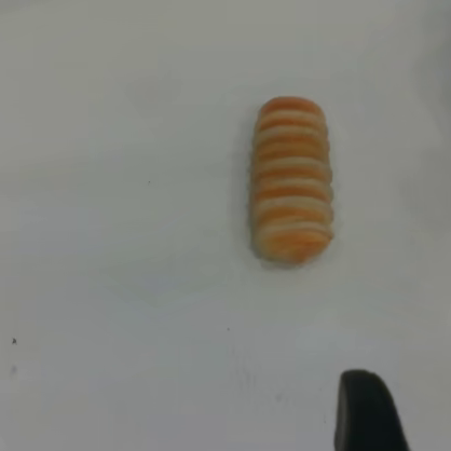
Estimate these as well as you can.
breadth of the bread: 6.3 cm
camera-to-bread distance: 50.0 cm
